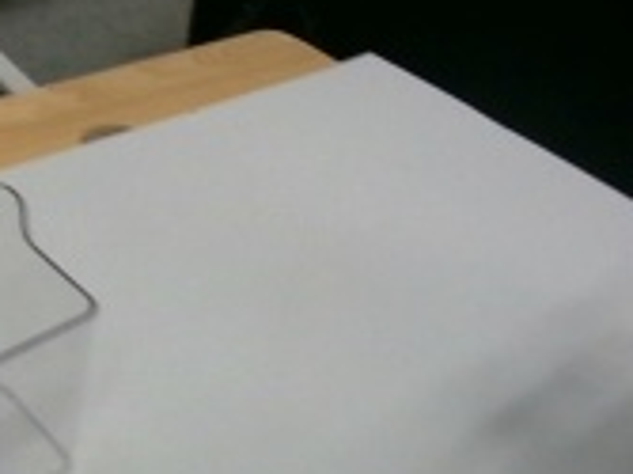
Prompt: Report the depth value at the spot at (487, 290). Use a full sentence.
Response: The spot at (487, 290) has a depth from the camera of 0.481 metres.

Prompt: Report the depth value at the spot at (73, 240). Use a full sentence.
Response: The spot at (73, 240) has a depth from the camera of 0.417 metres.

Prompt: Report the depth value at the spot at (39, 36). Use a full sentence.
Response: The spot at (39, 36) has a depth from the camera of 1.895 metres.

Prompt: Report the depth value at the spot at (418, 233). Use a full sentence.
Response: The spot at (418, 233) has a depth from the camera of 0.508 metres.

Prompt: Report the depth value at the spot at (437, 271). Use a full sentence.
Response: The spot at (437, 271) has a depth from the camera of 0.481 metres.

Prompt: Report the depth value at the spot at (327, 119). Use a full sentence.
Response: The spot at (327, 119) has a depth from the camera of 0.589 metres.

